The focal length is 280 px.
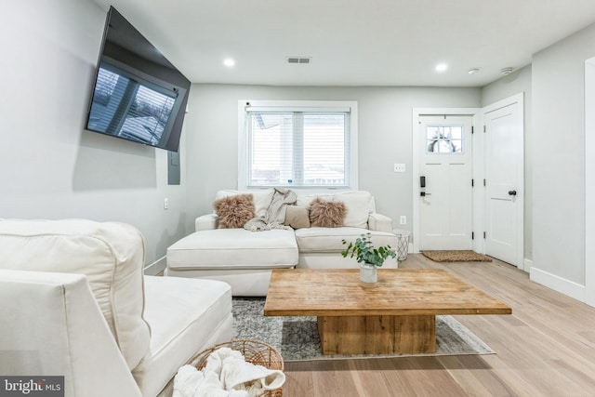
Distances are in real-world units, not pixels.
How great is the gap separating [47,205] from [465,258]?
165 inches

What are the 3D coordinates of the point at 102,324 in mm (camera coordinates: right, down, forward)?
(-424, 273, 610)

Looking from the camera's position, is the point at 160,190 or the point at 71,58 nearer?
the point at 71,58

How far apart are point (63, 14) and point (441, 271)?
10.1ft

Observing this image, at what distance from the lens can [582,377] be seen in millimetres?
1414

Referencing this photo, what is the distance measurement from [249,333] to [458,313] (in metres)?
1.25

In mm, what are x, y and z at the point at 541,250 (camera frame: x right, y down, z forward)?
(2440, 521, 2801)

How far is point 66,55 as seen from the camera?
71.4 inches

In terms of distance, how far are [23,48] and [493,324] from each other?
337 cm

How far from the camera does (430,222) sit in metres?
3.99

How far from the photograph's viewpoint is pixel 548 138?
8.94ft

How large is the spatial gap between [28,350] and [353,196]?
10.2 ft

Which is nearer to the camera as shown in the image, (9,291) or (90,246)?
(9,291)

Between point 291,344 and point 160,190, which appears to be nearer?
point 291,344

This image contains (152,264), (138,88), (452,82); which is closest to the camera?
(138,88)

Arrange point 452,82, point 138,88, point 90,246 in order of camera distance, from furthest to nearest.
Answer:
point 452,82 > point 138,88 > point 90,246

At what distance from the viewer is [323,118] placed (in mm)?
3920

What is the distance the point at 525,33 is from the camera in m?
2.54

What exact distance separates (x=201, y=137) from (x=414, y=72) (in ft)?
9.38

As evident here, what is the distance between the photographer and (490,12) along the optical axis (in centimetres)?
223

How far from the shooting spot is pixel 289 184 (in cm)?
392

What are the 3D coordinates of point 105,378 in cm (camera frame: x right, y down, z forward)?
(-42, 40, 62)

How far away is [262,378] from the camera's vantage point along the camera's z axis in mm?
968
